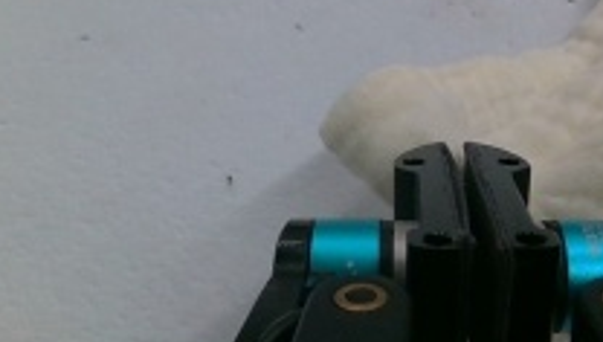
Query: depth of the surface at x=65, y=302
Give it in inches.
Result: Roughly 5.4 in
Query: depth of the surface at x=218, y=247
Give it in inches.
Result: Roughly 5.5 in
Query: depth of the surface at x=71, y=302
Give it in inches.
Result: Roughly 5.4 in
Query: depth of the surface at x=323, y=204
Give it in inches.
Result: Roughly 5.5 in
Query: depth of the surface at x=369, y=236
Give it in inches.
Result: Roughly 3.3 in
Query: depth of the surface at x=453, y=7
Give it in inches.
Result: Roughly 6.6 in
